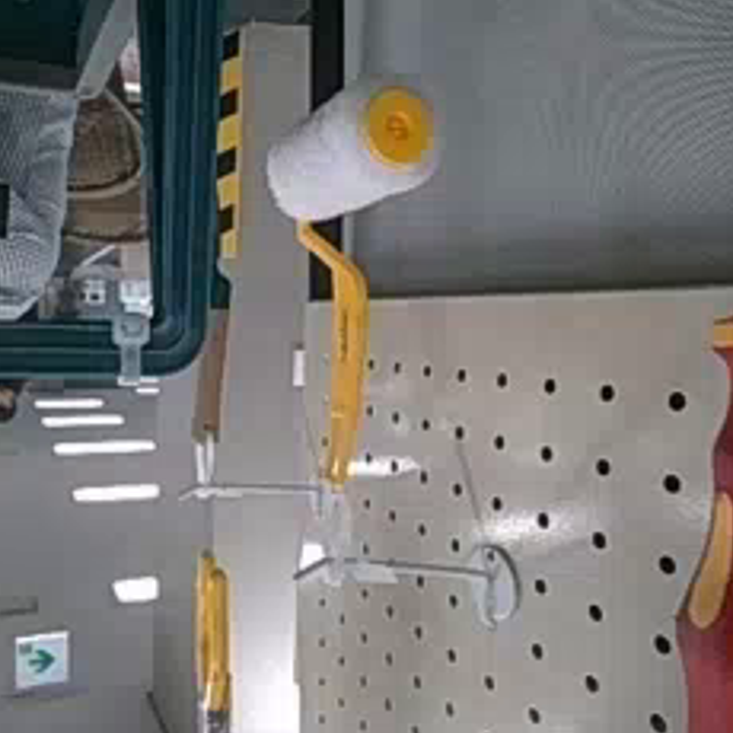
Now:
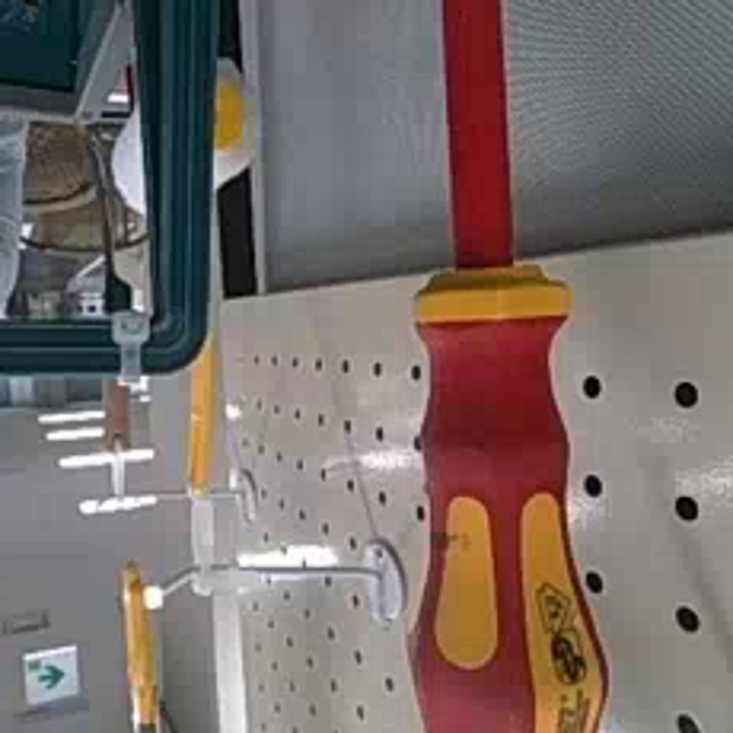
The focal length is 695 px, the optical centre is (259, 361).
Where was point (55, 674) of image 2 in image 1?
[46, 658]
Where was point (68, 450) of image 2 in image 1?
[63, 437]
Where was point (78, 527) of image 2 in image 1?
[72, 514]
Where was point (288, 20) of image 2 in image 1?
[400, 35]
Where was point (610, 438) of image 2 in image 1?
out of view
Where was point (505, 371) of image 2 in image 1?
out of view
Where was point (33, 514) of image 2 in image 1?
[33, 498]
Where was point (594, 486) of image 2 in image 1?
out of view
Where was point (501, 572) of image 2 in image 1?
out of view
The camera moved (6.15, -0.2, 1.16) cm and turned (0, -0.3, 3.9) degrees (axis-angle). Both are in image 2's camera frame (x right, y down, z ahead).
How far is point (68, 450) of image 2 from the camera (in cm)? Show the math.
Same point in image 1: (63, 437)
Lens distortion: small
Corrected for the turn = (63, 437) rotated by (0, 0.3, -3.9) degrees = (73, 450)
Shift in x = 73 - 68 = 5 px, too small to triangulate
Estimated depth ≈ 336.8 cm
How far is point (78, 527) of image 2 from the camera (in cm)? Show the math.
Same point in image 1: (72, 514)
Lens distortion: small
Corrected for the turn = (72, 514) rotated by (0, 0.3, -3.9) degrees = (87, 526)
Shift in x = 87 - 78 = 9 px, too small to triangulate
Estimated depth ≈ 320.6 cm
